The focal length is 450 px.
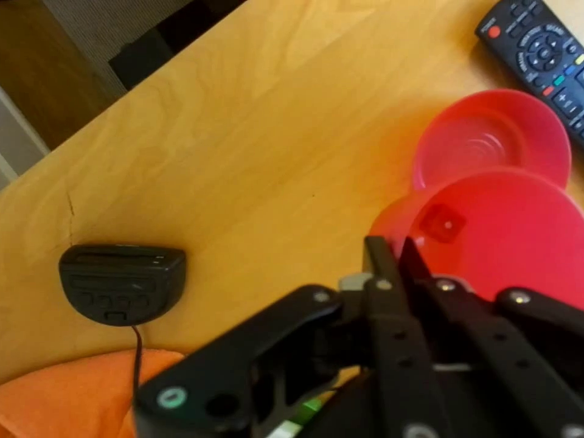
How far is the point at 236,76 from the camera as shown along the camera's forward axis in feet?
1.232

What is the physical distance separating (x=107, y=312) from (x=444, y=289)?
33.2 cm

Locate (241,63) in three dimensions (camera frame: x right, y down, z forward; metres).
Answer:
(-0.042, -0.129, 0.373)

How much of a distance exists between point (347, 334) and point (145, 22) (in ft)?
4.022

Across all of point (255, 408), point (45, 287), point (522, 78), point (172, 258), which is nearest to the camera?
point (255, 408)

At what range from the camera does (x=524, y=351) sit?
0.297 feet

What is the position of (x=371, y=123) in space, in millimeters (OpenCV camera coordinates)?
(68, -82, 378)

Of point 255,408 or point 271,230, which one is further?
point 271,230

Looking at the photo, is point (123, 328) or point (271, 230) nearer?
point (271, 230)

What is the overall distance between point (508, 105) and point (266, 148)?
19.4 cm

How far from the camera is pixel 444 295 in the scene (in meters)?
0.120

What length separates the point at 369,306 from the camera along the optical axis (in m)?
0.114

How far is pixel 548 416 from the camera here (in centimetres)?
7.1

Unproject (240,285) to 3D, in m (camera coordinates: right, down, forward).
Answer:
(-0.047, 0.062, 0.414)

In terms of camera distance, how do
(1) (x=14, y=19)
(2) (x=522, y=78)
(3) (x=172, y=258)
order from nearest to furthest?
(2) (x=522, y=78), (3) (x=172, y=258), (1) (x=14, y=19)

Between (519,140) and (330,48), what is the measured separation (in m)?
0.168

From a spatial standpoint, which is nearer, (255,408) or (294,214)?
(255,408)

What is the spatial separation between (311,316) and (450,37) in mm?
329

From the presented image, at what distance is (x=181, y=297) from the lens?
0.419m

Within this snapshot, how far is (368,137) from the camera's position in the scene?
0.381 meters

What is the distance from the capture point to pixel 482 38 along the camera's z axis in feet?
1.115

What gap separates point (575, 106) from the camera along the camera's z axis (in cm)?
34.2

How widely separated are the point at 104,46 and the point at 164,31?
10.02 inches
